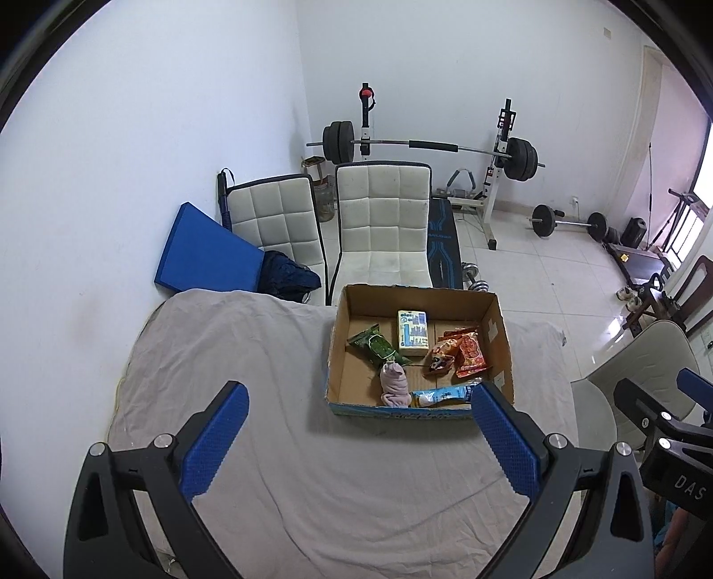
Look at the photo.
### Is the pale carton seen at (412, 334) skinnier than 3.9 centimetres? Return a boolean.
False

### To get the light blue wrapper over to the cardboard box seen at (339, 352), would it have to go right or left in the image?
left

### How far should the pale carton seen at (412, 334) move left/right, up/down and forward/back, in the camera's frame, to reach where the light blue wrapper seen at (446, 395) is? Give it in centimeters. A rough figure will do. Use signs: + is right and down and forward.
(6, 11, -7)

